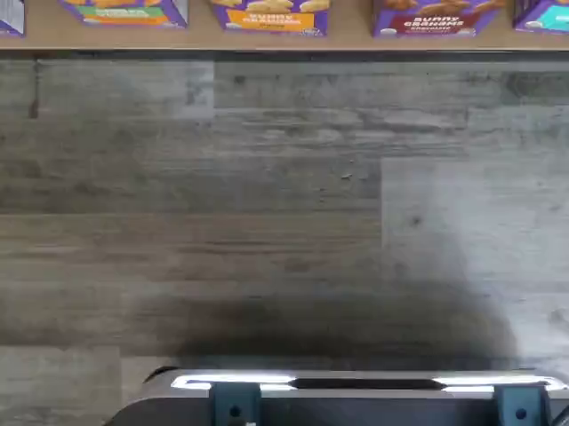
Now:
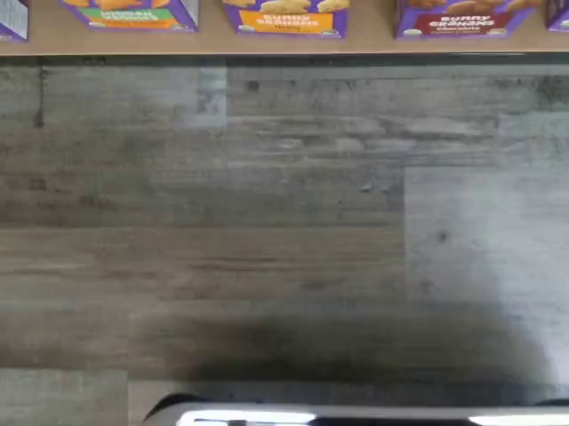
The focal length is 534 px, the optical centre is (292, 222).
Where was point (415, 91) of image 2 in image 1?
[391, 86]
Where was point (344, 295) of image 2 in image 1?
[325, 276]
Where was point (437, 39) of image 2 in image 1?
[412, 37]
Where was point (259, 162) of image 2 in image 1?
[245, 152]
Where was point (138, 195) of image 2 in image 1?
[130, 182]
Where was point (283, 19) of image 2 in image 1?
[267, 18]
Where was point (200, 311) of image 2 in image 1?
[190, 292]
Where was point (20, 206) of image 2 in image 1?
[18, 192]
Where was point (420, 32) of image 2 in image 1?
[395, 31]
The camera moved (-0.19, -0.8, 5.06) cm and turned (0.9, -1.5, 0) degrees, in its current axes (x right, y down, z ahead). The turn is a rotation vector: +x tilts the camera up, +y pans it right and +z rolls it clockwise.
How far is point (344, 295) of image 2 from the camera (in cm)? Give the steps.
Same point in image 1: (325, 276)
Lens distortion: small
Corrected for the turn = (325, 276) rotated by (-0.9, 1.5, 0) degrees = (339, 285)
Shift in y = 285 - 295 = -10 px
Pixels from centre = 285 - 222 = 63 px
Depth = (focal length * move down - pixels from centre * move ahead) / shift = (534 * (-0.8) - 63 * 5.06) / (-10) = (-427.2 - 318.78) / (-10) = -745.98 / (-10) = 74.6 cm
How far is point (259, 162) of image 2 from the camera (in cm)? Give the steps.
Same point in image 1: (245, 152)
Lens distortion: small
Corrected for the turn = (245, 152) rotated by (-0.9, 1.5, 0) degrees = (259, 161)
Shift in y = 161 - 162 = -1 px, too small to triangulate
Estimated depth: about 75.2 cm
